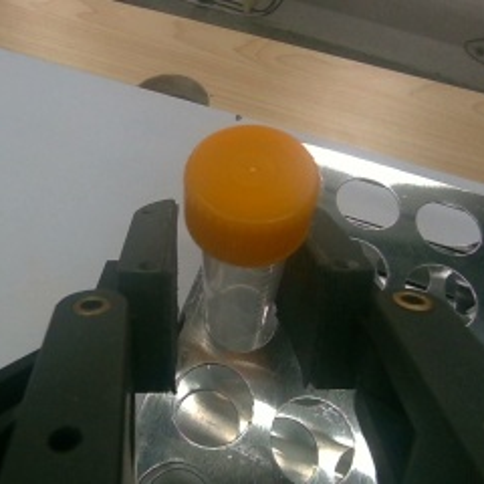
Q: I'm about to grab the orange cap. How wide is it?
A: 0.018 metres
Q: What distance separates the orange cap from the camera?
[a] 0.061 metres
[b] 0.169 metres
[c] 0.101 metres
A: a
